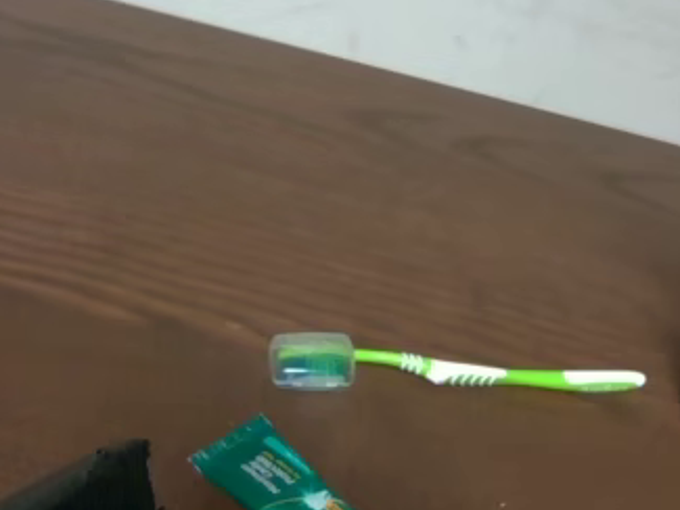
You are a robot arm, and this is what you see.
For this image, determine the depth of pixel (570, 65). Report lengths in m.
Its depth is about 0.565 metres.
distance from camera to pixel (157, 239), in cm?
Close to 38.2 centimetres.
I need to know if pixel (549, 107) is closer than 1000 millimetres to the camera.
Yes
